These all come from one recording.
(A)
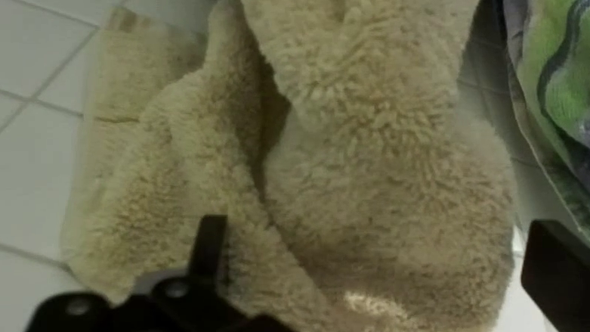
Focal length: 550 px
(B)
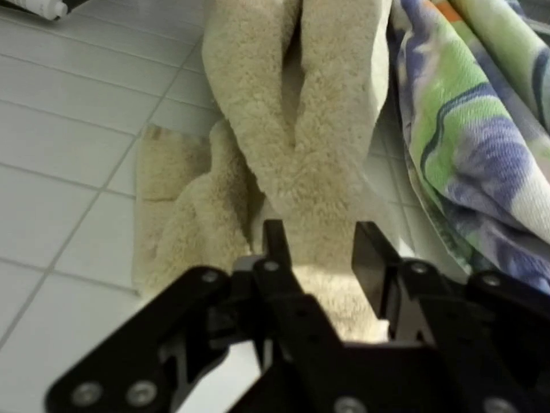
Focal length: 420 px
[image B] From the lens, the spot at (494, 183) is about 0.25 metres away.
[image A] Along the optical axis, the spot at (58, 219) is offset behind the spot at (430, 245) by 0.03 metres.
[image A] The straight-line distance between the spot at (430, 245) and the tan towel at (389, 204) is 0.02 metres.
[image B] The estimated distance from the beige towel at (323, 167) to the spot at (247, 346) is 0.10 metres.
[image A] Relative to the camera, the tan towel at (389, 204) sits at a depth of 0.15 metres.
